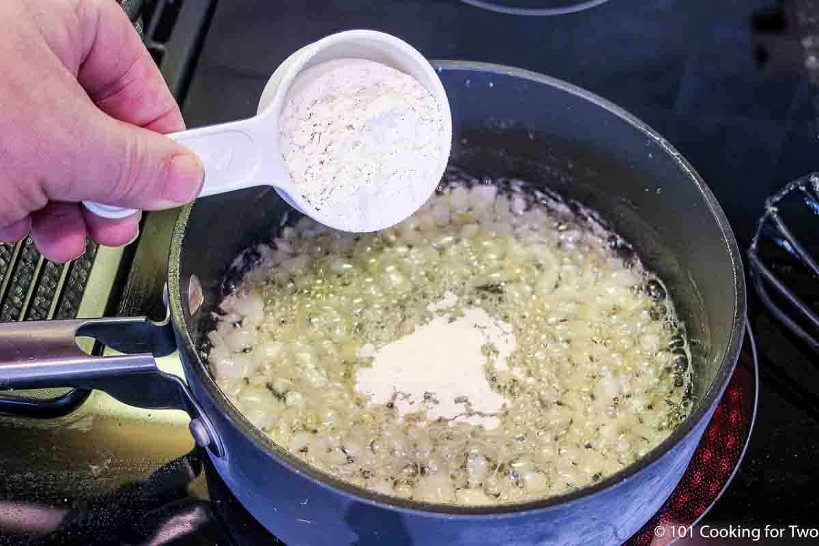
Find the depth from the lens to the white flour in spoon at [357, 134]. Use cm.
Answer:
47.1cm, roughly.
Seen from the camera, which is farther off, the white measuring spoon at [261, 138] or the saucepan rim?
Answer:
The white measuring spoon is further.
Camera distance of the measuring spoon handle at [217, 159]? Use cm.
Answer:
Estimated at 45.0cm.
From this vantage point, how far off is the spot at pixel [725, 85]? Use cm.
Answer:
Somewhere near 61.1cm.
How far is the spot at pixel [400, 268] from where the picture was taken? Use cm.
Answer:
I'd say 55.5cm.
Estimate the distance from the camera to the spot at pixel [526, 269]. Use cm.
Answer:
I'd say 55.5cm.
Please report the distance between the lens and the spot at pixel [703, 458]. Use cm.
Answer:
49.7cm, roughly.
